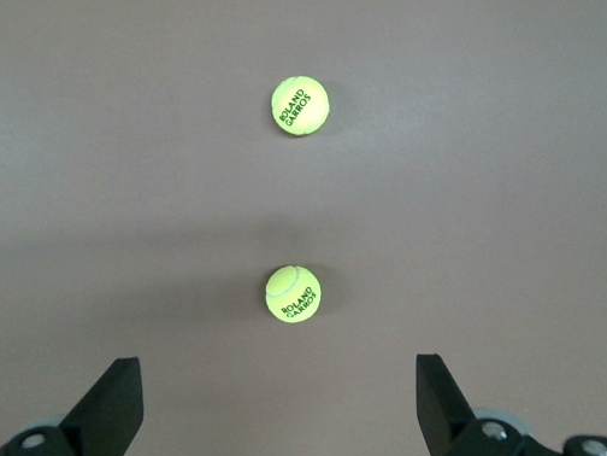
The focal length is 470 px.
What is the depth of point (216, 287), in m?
0.60
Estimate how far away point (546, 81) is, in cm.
58.4
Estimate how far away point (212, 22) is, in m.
0.58
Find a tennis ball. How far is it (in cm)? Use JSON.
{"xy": [300, 98], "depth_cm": 52.4}
